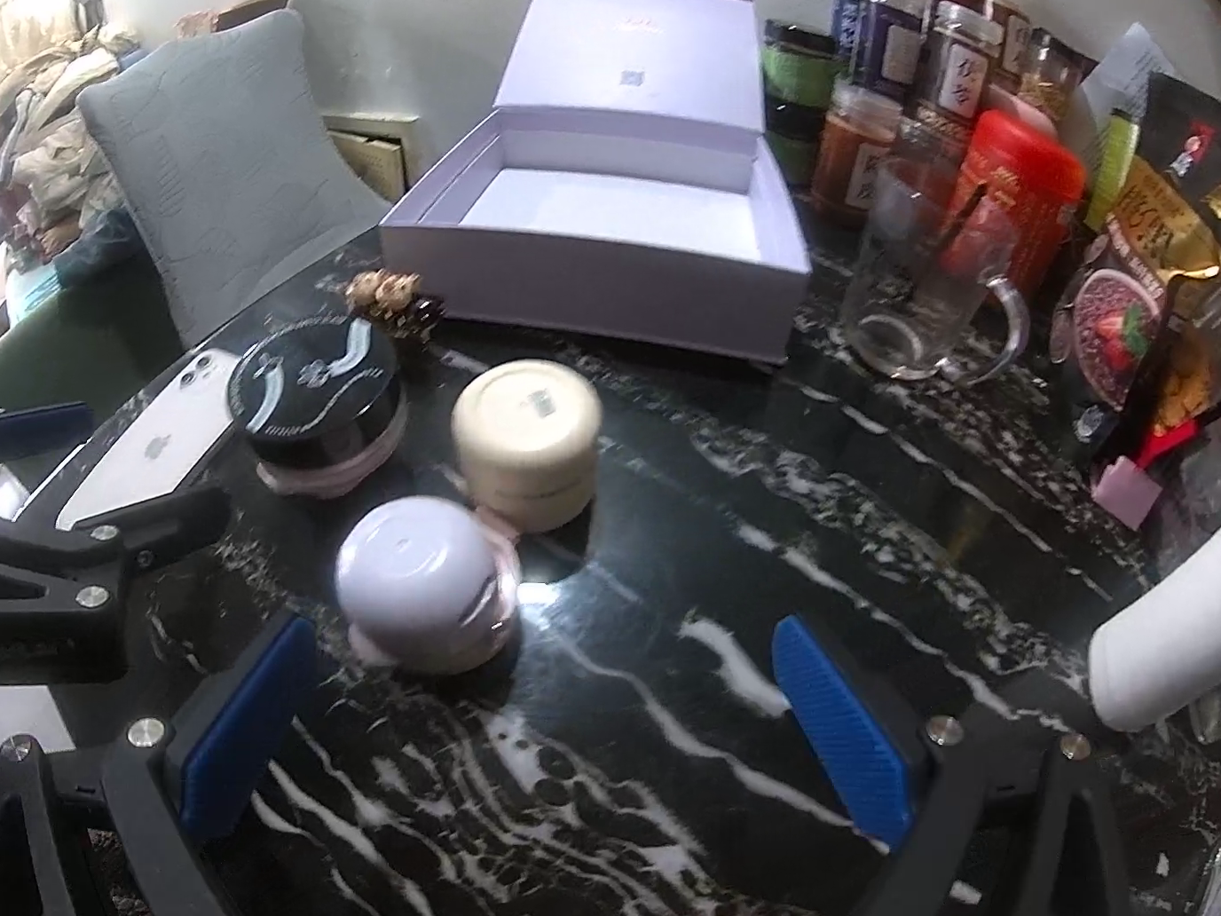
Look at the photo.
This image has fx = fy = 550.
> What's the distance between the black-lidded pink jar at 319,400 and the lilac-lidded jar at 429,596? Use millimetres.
81 millimeters
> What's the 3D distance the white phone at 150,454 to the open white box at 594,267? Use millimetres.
253 millimeters
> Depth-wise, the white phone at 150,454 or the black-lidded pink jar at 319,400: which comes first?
the black-lidded pink jar
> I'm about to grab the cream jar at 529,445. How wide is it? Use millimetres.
52 millimeters
